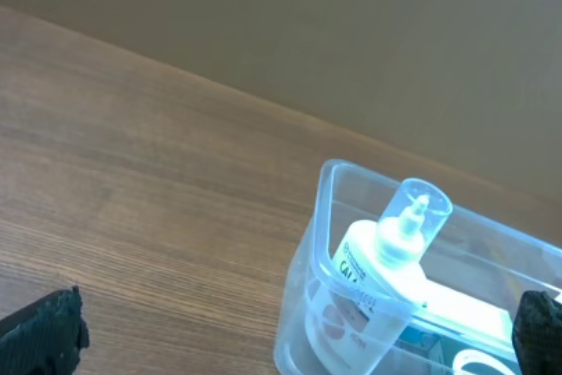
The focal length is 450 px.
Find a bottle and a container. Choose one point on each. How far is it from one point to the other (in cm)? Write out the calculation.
Bottle: at (353, 325), depth ≈ 23.5 cm
Container: at (486, 262), depth ≈ 36.3 cm
Gap in the image plane ≈ 12.3 cm
Depth gap = 36.3 - 23.5 = 12.8 cm
Straight-line distance = sqrt(gap in the image plane^2 + depth gap^2) = sqrt(12.3^2 + 12.8^2) = 17.8 cm
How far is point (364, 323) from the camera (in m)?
0.231
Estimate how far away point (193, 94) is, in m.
0.550
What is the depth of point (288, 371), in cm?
27.8
